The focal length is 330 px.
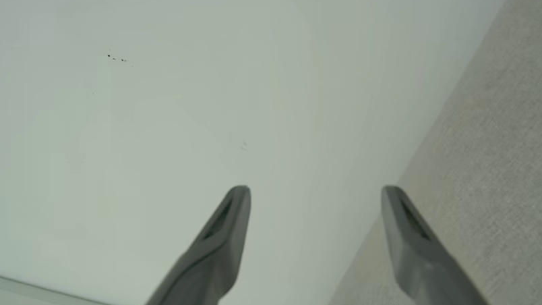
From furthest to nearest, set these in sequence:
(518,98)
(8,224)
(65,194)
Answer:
(8,224) > (65,194) > (518,98)

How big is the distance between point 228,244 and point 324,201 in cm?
63.7

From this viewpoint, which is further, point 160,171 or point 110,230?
point 110,230

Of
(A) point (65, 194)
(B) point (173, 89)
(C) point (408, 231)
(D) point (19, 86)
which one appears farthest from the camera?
(A) point (65, 194)

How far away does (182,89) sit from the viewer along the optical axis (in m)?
0.647

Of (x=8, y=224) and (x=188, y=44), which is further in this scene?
(x=8, y=224)

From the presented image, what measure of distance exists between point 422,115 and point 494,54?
0.275 m

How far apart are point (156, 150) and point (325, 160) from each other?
35.7cm

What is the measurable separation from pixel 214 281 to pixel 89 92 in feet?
2.335

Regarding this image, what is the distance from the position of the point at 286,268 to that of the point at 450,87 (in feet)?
1.859

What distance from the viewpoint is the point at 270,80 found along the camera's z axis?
1.972 feet

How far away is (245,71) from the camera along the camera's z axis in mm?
603

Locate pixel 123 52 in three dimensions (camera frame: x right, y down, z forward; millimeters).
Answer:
(-263, -178, 636)

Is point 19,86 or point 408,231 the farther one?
point 19,86

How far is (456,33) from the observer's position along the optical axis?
499 mm

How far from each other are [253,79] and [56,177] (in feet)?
1.774

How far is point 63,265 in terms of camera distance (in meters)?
0.974

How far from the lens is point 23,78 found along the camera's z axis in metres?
0.703

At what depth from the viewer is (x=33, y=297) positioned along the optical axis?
958 mm

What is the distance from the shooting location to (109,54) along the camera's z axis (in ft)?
2.110

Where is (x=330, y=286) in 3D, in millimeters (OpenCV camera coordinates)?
(155, 351, 831)

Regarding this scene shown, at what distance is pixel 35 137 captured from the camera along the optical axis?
769 mm

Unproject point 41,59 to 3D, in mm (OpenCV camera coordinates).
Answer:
(-430, -175, 675)
